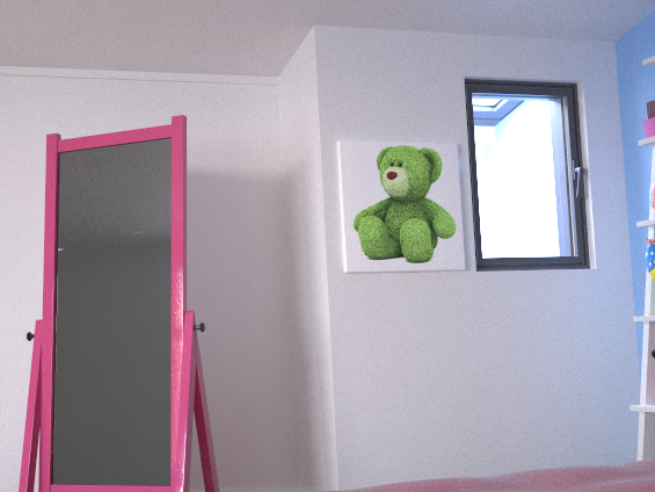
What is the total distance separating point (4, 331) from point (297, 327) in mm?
1020

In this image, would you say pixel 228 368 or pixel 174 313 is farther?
pixel 228 368

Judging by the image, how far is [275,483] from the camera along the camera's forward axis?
11.9 ft

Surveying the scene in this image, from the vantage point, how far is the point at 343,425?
3373 millimetres

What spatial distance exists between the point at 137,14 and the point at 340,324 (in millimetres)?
1196

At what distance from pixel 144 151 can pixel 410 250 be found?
98cm

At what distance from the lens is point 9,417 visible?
10.8 feet

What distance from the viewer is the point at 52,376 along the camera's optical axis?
3083 millimetres

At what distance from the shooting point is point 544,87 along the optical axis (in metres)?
3.87

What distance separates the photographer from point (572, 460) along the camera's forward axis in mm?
3701

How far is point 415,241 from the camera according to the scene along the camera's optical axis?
353 centimetres

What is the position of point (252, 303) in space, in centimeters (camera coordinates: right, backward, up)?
(-27, -368, -21)

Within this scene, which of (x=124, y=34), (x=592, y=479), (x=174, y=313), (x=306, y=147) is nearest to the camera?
(x=592, y=479)

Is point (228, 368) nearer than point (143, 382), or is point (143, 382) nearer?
point (143, 382)

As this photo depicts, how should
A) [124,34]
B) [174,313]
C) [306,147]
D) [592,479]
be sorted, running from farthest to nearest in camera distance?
[306,147] → [124,34] → [174,313] → [592,479]

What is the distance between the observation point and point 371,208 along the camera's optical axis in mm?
3475

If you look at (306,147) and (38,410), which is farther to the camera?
(306,147)

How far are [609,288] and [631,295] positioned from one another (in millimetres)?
98

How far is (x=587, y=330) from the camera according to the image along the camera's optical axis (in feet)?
12.4

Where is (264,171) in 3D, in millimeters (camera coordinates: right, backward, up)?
(-230, -3751, 273)

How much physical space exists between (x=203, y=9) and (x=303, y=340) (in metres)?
1.18

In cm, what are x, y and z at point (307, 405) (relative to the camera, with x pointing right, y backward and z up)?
(-7, -357, -56)

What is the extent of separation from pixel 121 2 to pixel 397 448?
1.70 m
